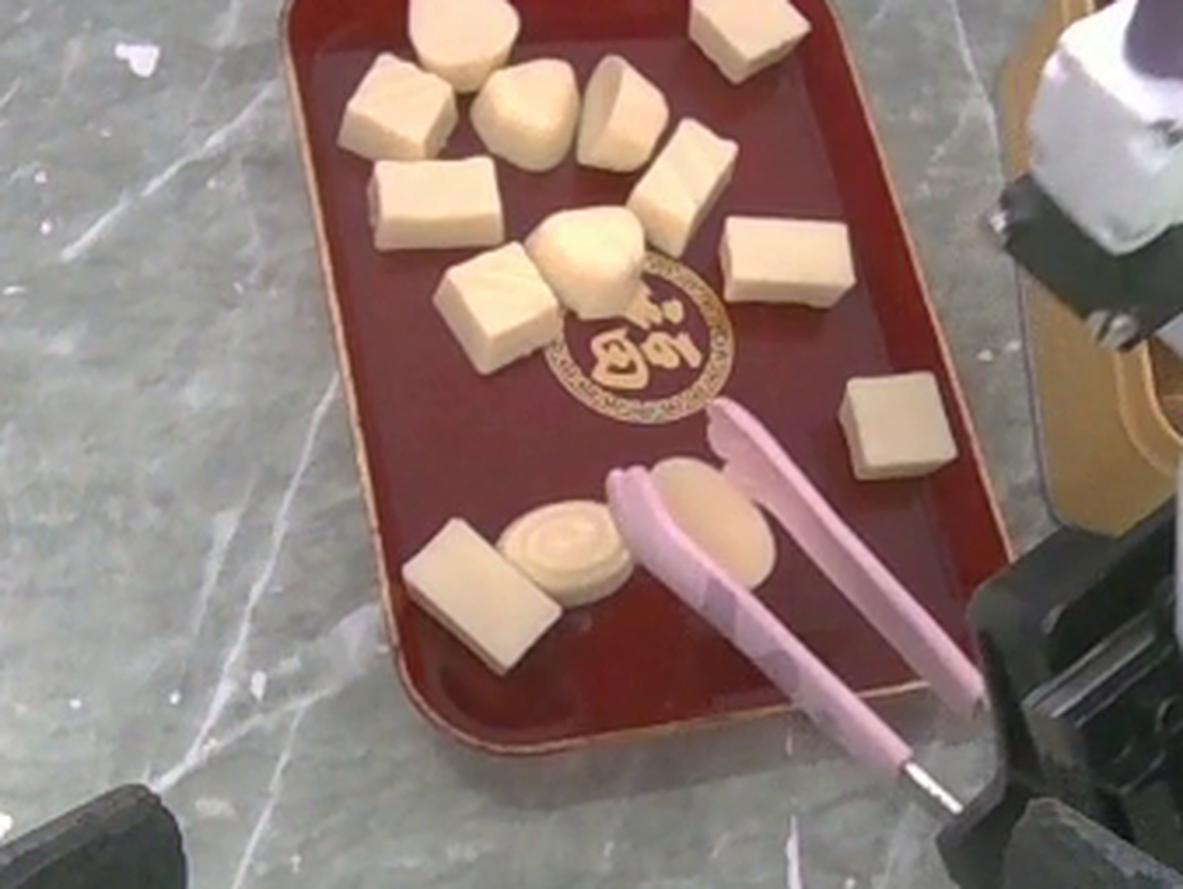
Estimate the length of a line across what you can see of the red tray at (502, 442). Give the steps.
True size ≈ 16.7 cm
Edge pixels: (343, 374), (918, 269)
Size in pixels = sqrt((918 - 343)^2 + (374 - 269)^2) = 585 px
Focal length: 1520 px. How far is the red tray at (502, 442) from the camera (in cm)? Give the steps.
Depth = focal length * true size / size in pixels = 1520 * 16.7 / 585 = 43.4 cm
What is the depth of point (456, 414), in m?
0.41
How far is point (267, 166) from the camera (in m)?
0.42
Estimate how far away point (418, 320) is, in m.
0.41
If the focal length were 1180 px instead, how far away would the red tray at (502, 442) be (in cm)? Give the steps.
Depth = focal length * true size / size in pixels = 1180 * 16.7 / 585 = 33.7 cm
